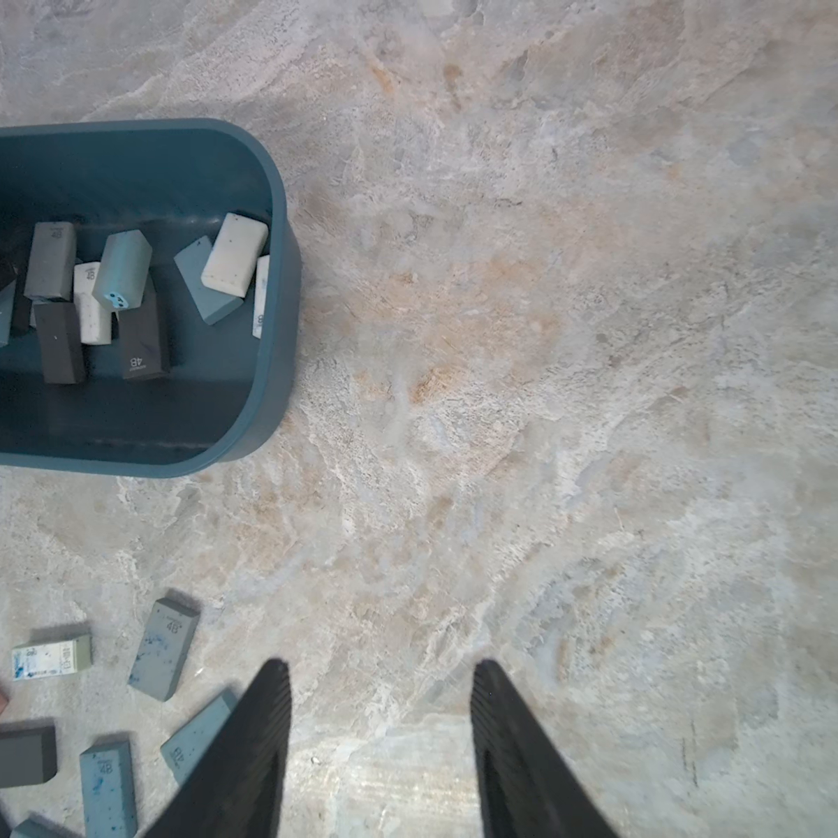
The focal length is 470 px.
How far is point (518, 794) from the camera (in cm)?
6.6
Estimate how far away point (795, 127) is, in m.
0.249
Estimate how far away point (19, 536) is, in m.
0.291
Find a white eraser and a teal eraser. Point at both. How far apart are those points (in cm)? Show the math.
White eraser: pixel (240, 239), depth ≈ 27.2 cm
Teal eraser: pixel (123, 269), depth ≈ 26.4 cm
Difference across the image ≈ 6.5 cm
Depth difference = 27.2 − 26.4 = 0.8 cm
Total distance = √(difference across the image² + depth difference²) = √(6.5² + 0.8²) = 6.5 cm
